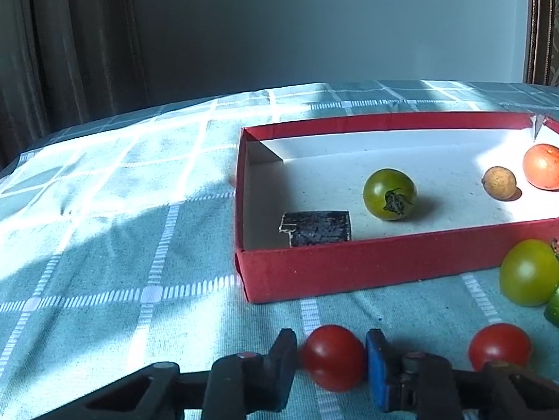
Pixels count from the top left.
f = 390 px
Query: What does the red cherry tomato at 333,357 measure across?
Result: ~0.027 m
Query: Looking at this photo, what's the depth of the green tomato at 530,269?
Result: ~0.174 m
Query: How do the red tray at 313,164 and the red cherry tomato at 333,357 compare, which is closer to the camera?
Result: the red cherry tomato
